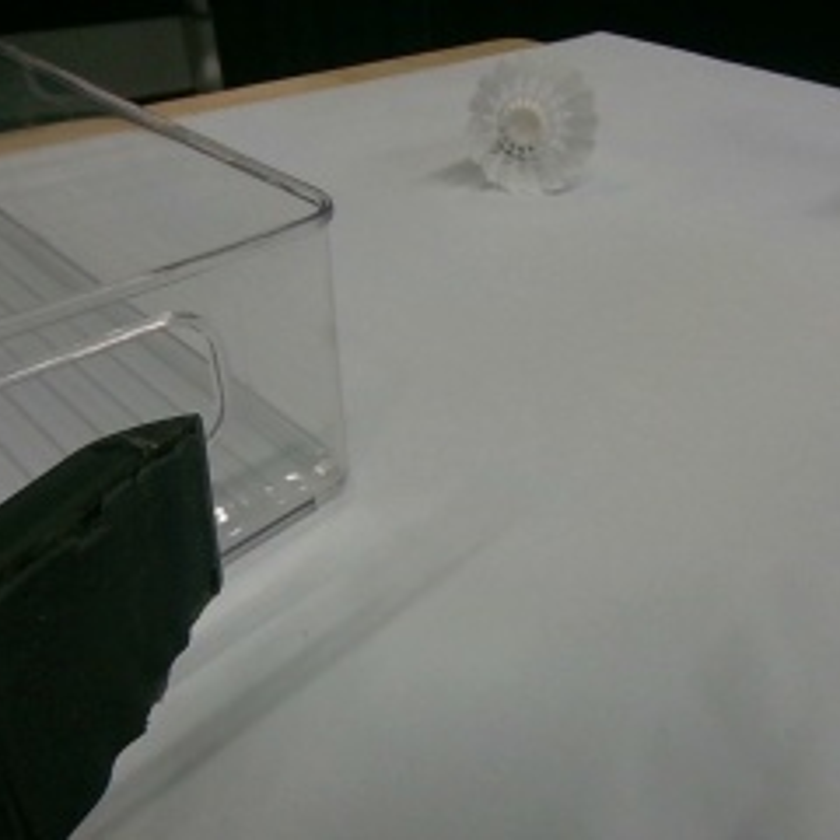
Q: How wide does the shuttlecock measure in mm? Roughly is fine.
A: 60mm
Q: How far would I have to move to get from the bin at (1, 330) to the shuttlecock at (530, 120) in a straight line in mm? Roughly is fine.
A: 298mm
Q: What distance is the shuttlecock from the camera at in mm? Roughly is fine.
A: 370mm
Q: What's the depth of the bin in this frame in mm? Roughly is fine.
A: 118mm
